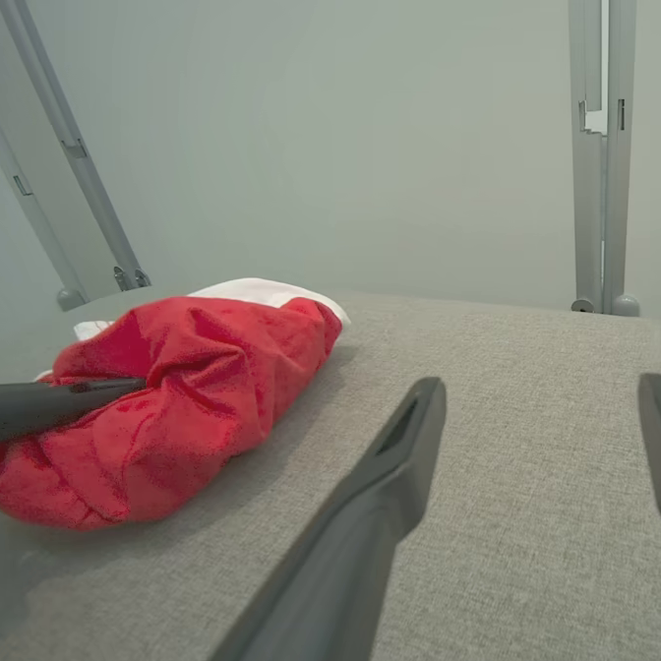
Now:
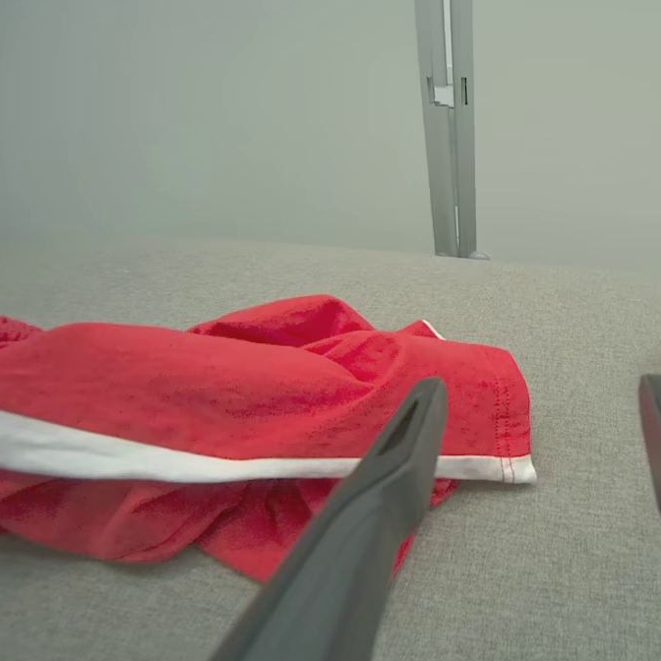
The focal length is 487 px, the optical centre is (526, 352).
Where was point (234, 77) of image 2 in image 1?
[374, 115]
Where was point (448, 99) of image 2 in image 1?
[601, 125]
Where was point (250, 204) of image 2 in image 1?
[384, 245]
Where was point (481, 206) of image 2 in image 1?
[633, 243]
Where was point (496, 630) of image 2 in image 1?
out of view
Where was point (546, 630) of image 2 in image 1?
out of view
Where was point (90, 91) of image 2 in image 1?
[239, 138]
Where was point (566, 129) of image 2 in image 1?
out of view
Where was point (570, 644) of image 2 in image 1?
out of view
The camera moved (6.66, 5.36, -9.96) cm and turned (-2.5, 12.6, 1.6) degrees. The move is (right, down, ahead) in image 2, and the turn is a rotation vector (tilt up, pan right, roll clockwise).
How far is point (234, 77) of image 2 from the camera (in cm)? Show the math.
In image 1: (374, 115)
Lens distortion: too large to triangulate
Depth by eye ≈ 71.5 cm
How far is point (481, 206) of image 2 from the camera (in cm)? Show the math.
In image 1: (633, 243)
Lens distortion: small
Corrected for the turn = (633, 243) rotated by (2.5, -12.6, -1.6) degrees = (521, 222)
Shift in x = 521 - 481 = 40 px
Pixels from centre = 521 - 526 = -5 px
Depth = (focal length · move right - pixels from centre · move ahead) / shift = (487 · 6.66 - (-5) · (-9.96)) / 40 = (3243.42 - 49.8) / 40 = 3193.62 / 40 = 79.8 cm
